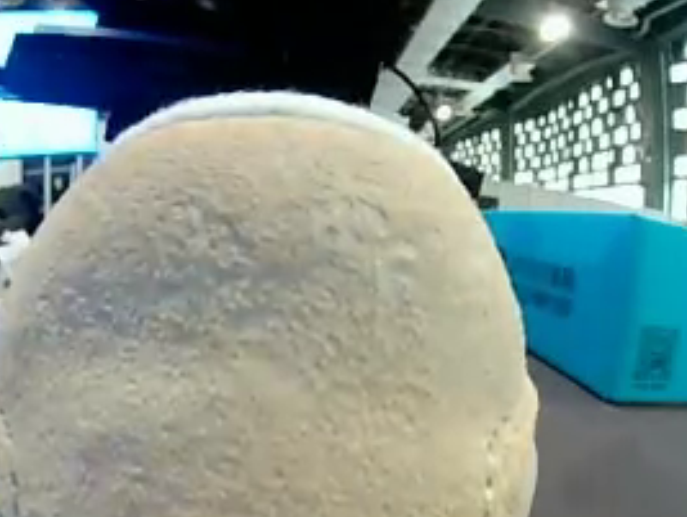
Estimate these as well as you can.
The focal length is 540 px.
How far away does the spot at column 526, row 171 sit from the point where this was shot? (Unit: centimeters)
707.3

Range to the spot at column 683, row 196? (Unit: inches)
216.3

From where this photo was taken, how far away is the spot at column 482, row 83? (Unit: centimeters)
710.4

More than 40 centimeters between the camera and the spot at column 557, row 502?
No

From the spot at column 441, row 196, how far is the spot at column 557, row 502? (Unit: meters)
0.201

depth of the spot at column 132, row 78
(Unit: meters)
0.122

